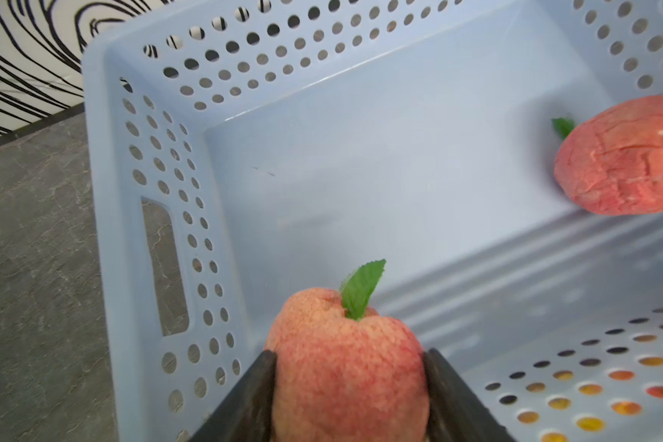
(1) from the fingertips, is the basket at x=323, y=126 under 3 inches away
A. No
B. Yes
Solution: A. No
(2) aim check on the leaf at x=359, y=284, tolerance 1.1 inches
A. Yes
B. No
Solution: A. Yes
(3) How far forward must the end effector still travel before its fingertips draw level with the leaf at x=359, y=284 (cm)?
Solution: 2.5 centimetres.
